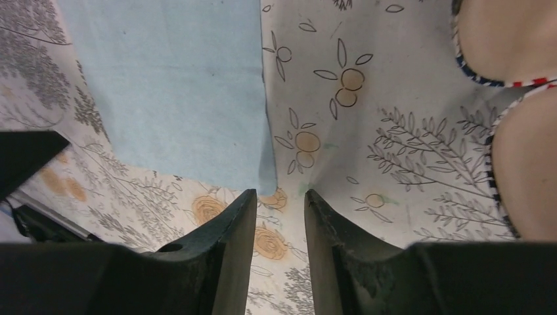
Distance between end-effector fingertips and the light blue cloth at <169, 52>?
9.6 centimeters in a straight line.

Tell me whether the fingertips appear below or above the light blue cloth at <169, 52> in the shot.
In the shot, the fingertips are below the light blue cloth at <169, 52>.

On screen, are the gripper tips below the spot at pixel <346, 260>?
No.

